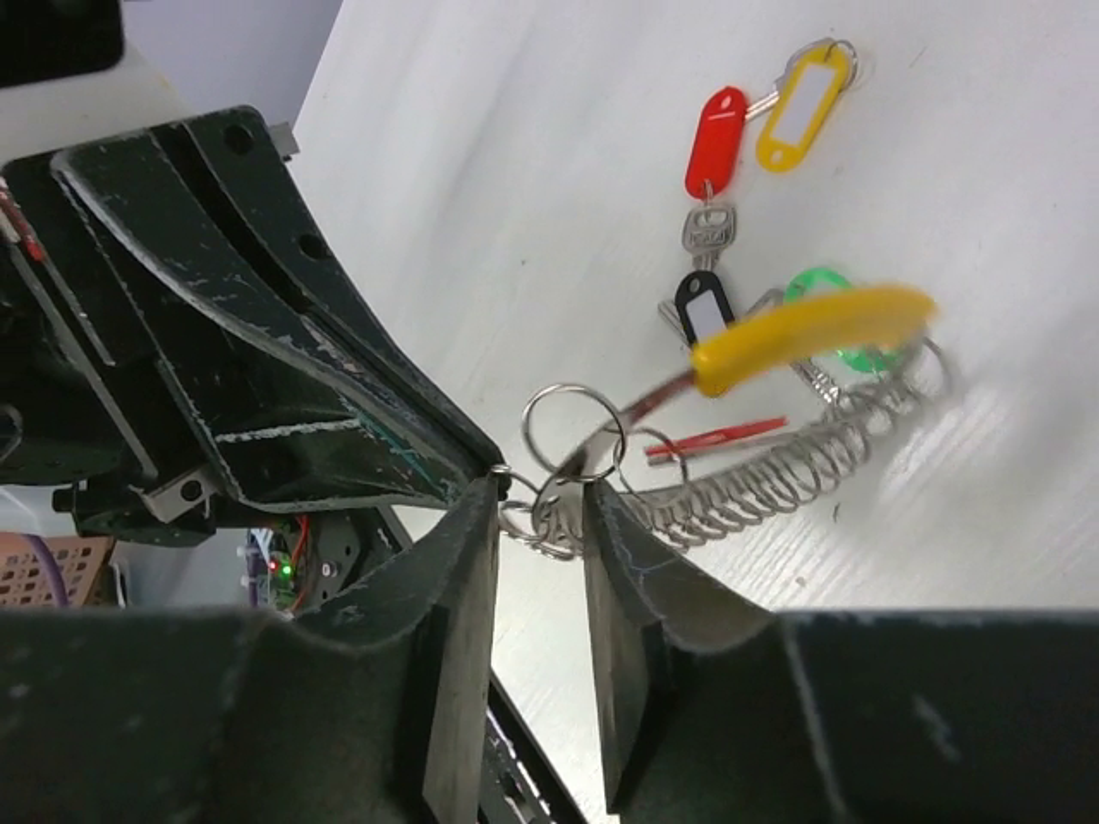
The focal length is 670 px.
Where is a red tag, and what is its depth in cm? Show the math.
Location: (715, 150)
Edges: (703, 198), (731, 87)
Size in pixels = sqrt((731 - 703)^2 + (198 - 87)^2) = 114 px
Physical size: about 4.9 cm
Depth = focal length * physical size / size in pixels = 670 * 4.9 / 114 = 28.8 cm
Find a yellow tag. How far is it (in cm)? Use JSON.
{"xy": [814, 84], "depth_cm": 25.9}
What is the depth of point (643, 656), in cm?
7.2
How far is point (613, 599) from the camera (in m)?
0.10
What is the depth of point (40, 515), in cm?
35.5
